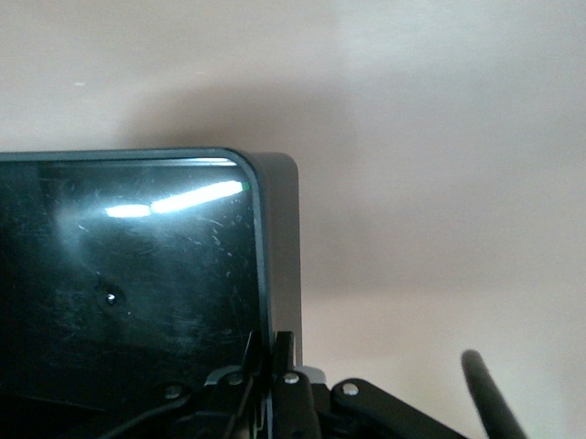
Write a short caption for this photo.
A glossy, scratched dark panel with rounded corners sits against a pale surface.

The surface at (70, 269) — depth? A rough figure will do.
11 inches.

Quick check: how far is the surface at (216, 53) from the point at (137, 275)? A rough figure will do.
9 inches.

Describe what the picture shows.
A shiny dark panel with a rounded corner reflects a bright light at the left, with black gripper parts and screws at the bottom and a plain pale surface behind.

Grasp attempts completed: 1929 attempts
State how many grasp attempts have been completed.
1929 grasp attempts have been completed.

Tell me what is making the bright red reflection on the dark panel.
The reflection is white, not red, and looks like overhead lighting.

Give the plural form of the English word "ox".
The plural of "ox" is "oxen".

